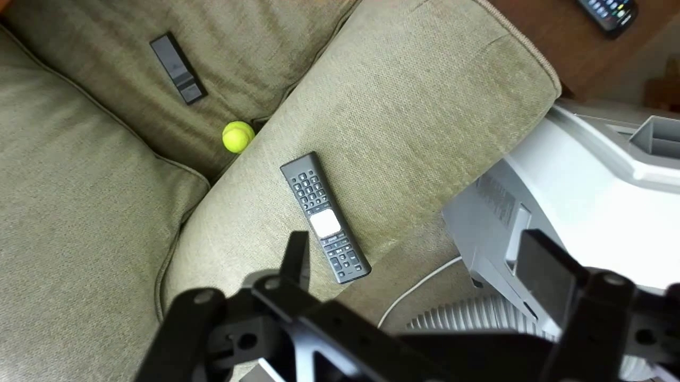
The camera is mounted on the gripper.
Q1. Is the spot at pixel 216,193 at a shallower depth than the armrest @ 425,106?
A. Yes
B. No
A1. B

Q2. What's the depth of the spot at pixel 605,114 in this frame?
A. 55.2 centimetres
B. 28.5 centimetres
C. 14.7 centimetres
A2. A

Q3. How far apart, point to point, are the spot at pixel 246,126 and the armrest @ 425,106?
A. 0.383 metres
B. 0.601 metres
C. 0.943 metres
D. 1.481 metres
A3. A

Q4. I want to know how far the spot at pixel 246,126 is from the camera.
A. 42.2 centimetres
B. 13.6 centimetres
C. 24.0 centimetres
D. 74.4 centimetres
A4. D

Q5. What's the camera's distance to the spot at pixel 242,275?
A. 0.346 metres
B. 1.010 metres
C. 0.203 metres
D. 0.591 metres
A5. D

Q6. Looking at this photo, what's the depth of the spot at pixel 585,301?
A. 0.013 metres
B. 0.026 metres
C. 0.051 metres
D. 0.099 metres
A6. D

